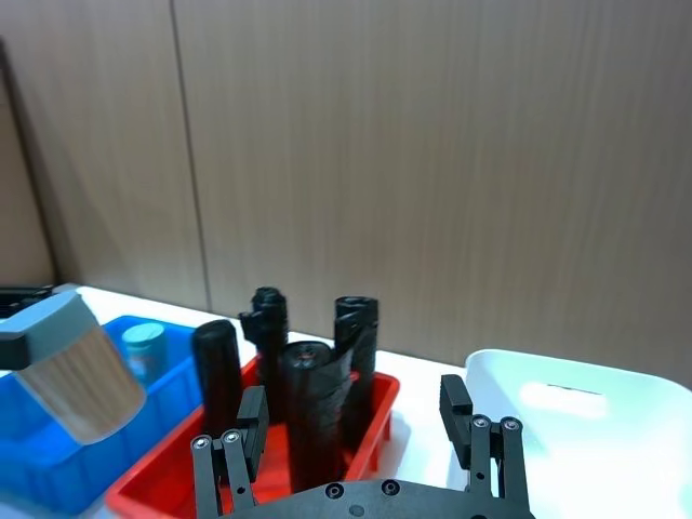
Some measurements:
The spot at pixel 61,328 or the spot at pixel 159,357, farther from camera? spot at pixel 159,357
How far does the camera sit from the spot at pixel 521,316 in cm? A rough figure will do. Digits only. 56
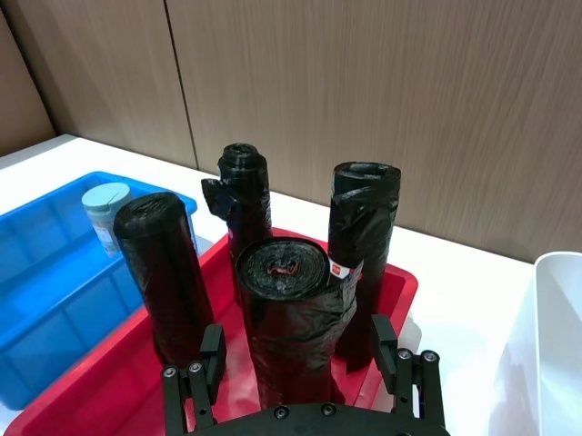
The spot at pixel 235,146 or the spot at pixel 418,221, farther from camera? spot at pixel 418,221
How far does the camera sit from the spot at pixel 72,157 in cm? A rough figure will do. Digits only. 68
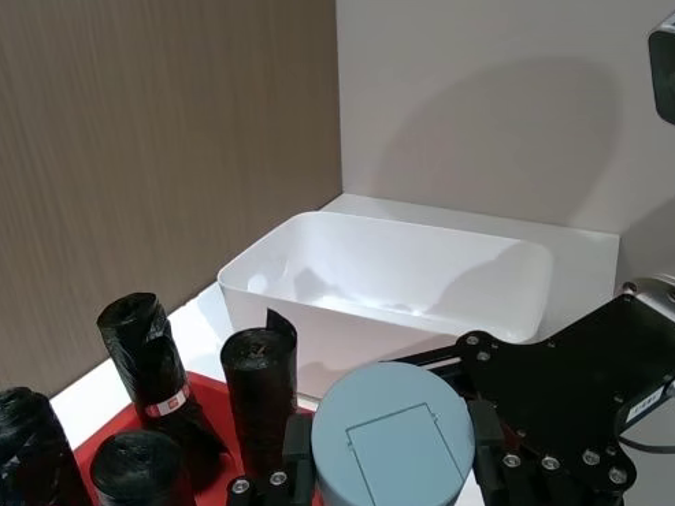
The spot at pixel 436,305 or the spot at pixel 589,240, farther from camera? spot at pixel 589,240
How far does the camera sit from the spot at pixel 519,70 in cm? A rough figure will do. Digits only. 80
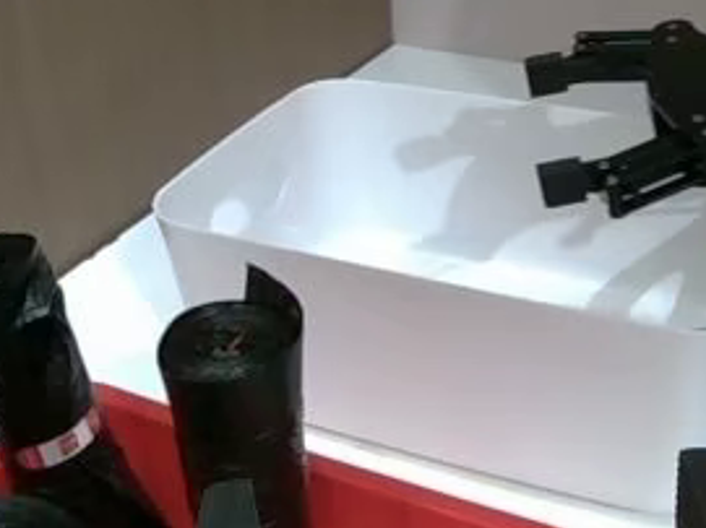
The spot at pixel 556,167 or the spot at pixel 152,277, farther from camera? spot at pixel 152,277
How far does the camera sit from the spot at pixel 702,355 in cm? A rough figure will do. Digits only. 42
